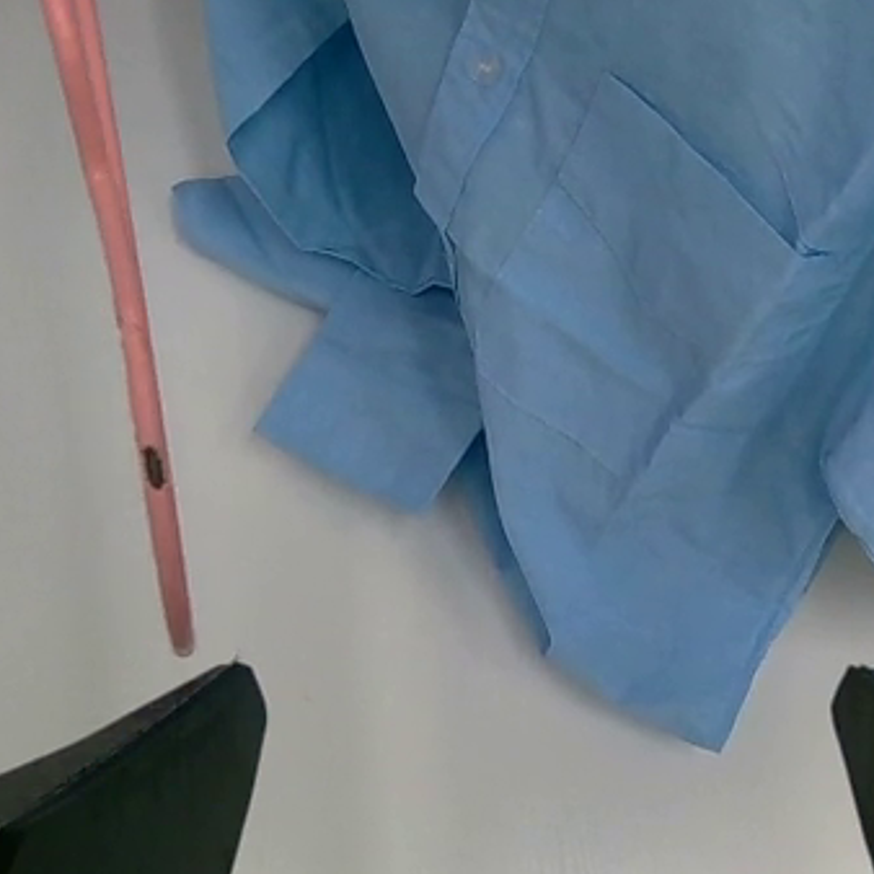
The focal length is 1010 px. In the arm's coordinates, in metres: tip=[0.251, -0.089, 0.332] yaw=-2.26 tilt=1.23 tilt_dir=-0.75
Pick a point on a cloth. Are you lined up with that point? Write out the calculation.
Cloth: pixel (815, 234)
Spot straight below the gripper: (434, 856)
Offset right in the image ≈ 0.098 m
Offset up in the image ≈ 0.177 m
Image right, in the arm's axes = (cos(yaw), sin(yaw)) = (cos(-2.26), sin(-2.26)) = (-0.636, -0.772)
Image up, in the arm's axes = (-sin(yaw), cos(yaw)) = (0.772, -0.636)
Move = offset right * image right + offset up * image up = 0.098 * (-0.636, -0.772) + 0.177 * (0.772, -0.636) = (0.074, -0.188) m
Target = tip + move = (0.251, -0.089) + (0.074, -0.188) = (0.325, -0.277) m
Length of the move = sqrt(0.074^2 + (-0.188)^2) = 0.202 m
Lined up (within 0.02 m)? 0.202 >= 0.02, so no
